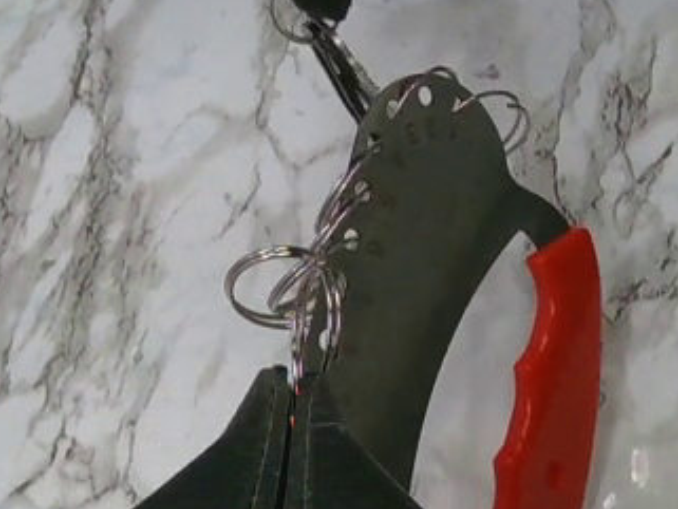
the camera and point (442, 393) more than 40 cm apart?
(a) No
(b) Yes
(a)
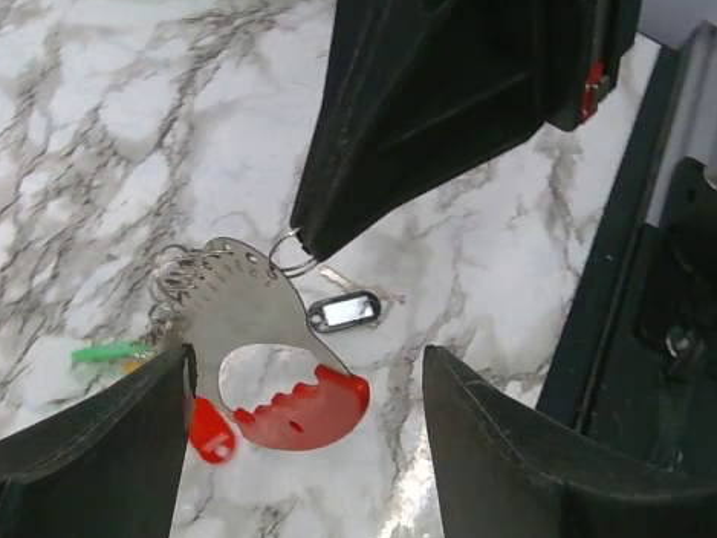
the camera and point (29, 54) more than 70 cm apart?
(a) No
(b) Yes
(a)
